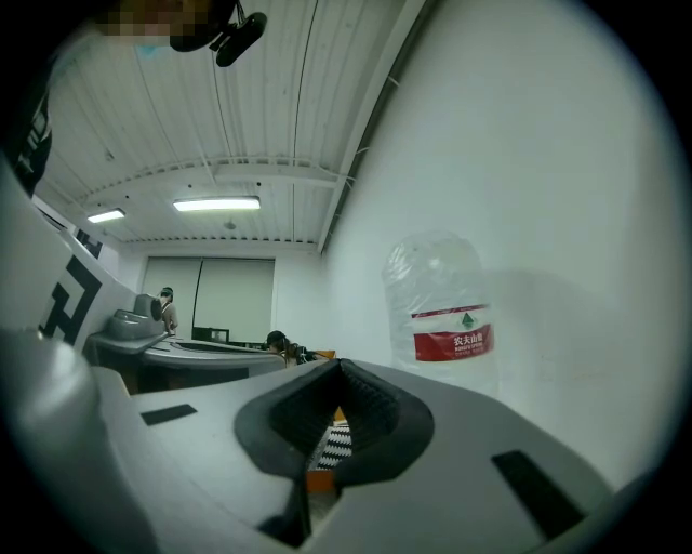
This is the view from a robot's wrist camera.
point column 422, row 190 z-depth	0.70 m
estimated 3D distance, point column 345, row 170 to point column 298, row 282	2.32 m
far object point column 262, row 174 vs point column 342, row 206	point column 342, row 206
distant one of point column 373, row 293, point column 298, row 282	point column 298, row 282
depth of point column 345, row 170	1.58 m
